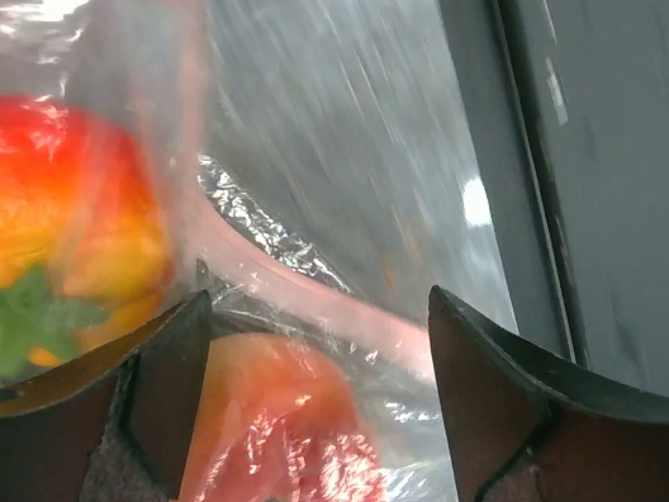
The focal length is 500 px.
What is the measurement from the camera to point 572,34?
148 millimetres

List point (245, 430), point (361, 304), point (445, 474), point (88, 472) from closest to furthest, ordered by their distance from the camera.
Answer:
1. point (88, 472)
2. point (245, 430)
3. point (361, 304)
4. point (445, 474)

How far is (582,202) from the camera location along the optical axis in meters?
0.166

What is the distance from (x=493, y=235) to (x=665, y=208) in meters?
0.055

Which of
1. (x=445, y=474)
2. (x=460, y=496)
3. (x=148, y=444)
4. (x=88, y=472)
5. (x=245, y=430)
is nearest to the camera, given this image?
(x=88, y=472)

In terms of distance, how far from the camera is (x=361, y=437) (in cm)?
17.0

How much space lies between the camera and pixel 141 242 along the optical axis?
0.470 feet

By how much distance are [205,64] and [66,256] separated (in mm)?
75

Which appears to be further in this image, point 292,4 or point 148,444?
point 292,4

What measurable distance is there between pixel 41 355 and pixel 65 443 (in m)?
0.088

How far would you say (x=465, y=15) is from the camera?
0.496ft

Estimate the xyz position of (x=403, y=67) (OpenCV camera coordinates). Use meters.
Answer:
(0.022, -0.058, 0.157)

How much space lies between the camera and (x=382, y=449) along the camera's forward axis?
20.4 cm

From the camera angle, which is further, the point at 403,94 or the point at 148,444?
the point at 403,94

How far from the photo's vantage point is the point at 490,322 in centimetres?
11.4

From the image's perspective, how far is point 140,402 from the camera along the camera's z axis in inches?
3.54

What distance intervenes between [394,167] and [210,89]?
0.067 metres

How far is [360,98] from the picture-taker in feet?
0.528

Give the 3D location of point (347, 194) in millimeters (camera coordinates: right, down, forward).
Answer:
(5, -20, 173)

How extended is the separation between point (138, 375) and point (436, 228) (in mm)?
115

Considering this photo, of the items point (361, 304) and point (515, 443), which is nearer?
point (515, 443)

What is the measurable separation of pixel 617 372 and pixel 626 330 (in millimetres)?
18

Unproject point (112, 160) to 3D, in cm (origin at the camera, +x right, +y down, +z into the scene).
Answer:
(-6.6, -2.7, 14.4)
